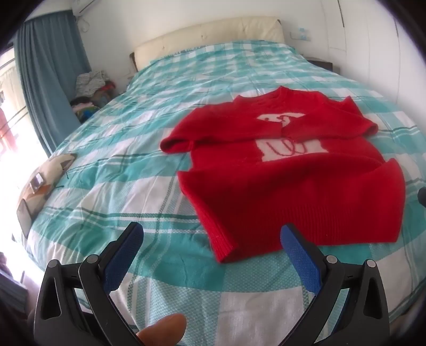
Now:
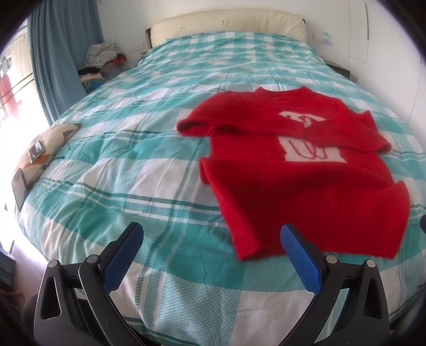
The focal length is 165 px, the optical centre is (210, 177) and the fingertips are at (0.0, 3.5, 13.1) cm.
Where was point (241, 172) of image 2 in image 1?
[215, 180]
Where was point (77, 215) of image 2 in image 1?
[77, 236]
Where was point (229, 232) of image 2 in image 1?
[208, 238]
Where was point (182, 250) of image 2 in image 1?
[166, 258]
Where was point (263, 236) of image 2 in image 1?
[239, 237]
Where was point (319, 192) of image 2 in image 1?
[299, 187]
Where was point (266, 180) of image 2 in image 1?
[242, 184]
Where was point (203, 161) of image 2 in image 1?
[179, 175]
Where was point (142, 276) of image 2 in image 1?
[132, 283]
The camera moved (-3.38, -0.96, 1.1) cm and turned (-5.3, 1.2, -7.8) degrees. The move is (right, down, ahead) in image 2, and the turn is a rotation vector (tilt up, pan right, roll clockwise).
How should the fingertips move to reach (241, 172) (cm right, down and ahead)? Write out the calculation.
Same point in image 1: (215, 180)
Lens distortion: small
Corrected for the turn = (215, 180) rotated by (5.3, -1.2, 7.8) degrees = (212, 165)
Shift in x = 212 − 241 = -29 px
Pixels from centre = 212 − 210 = 2 px
Depth = (focal length × move right − pixels from centre × move ahead) / shift = (165 × (-3.38) − 2 × 1.1) / (-29) = (-557.7 − 2.2) / (-29) = -559.9 / (-29) = 19.3 cm
Right of the camera = (x − centre x) × depth / focal length = (241 − 210) × 19.3 / 165 = 3.6 cm
Down from the camera = (y − centre y) × depth / focal length = (172 − 177) × 19.3 / 165 = -0.6 cm
From the fingertips = (right, down, depth) − fingertips = (3.6, -0.6, 19.3) − (0.0, 3.5, 13.1) = (3.6, -4.1, 6.2) cm
Is that point where the fingertips would close? no
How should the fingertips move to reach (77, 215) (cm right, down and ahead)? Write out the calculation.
Same point in image 1: (77, 236)
Lens distortion: too large to triangulate
Depth ≈ 19.3 cm
Right of the camera ≈ -21.2 cm
Down from the camera ≈ 6.1 cm
From the fingertips = (right, down, depth) − fingertips = (-21.2, 6.1, 19.3) − (0.0, 3.5, 13.1) = (-21.2, 2.6, 6.2) cm
Is that point where the fingertips would close? no
